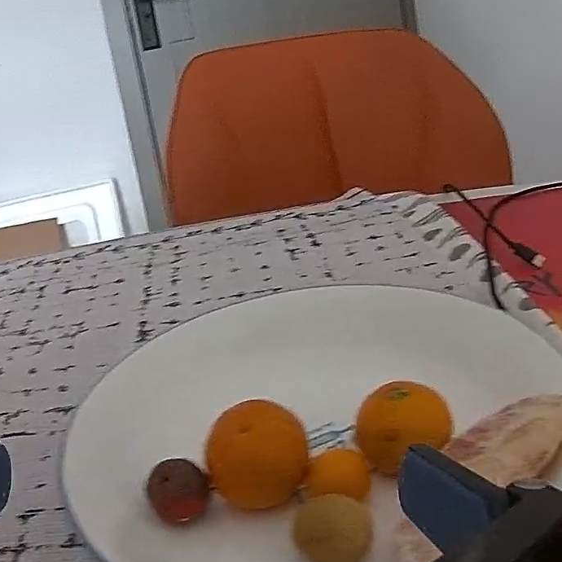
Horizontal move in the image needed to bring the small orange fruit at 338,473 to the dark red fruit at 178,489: left.
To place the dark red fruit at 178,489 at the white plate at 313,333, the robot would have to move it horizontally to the right in the image.
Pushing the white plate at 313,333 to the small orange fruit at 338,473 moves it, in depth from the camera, closer
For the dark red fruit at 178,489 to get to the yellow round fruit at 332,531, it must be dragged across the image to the right.
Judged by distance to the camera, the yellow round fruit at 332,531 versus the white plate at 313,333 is closer.
